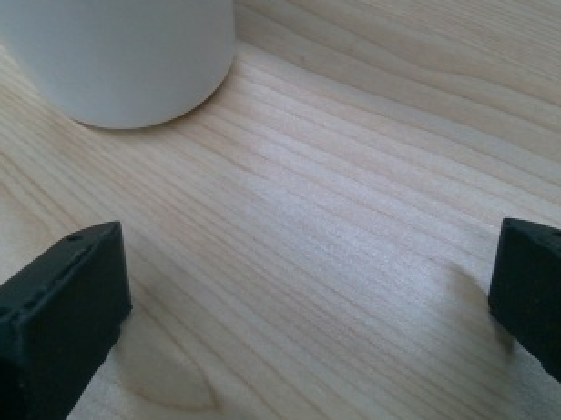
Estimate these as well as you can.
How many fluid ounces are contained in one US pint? 16 US fluid ounces
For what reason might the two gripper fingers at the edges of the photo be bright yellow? The gripper fingers are black, not bright yellow.
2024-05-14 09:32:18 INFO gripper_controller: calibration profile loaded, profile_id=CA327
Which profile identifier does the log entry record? CA327
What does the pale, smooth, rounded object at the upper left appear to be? A white cup or similar container
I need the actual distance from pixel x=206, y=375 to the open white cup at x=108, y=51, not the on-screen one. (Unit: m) Going straight from pixel x=206, y=375 to the open white cup at x=108, y=51 covers 0.076m.
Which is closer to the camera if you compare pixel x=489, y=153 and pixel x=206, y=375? Of pixel x=489, y=153 and pixel x=206, y=375, the shallower in depth is pixel x=206, y=375.
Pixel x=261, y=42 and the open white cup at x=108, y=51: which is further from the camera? Depth comparison of pixel x=261, y=42 and the open white cup at x=108, y=51: the farther is pixel x=261, y=42.
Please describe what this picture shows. The picture shows a pale wood-grain surface with the lower part of a white, rounded, cup-like object at the upper left and two black gripper fingers at the left and right edges.
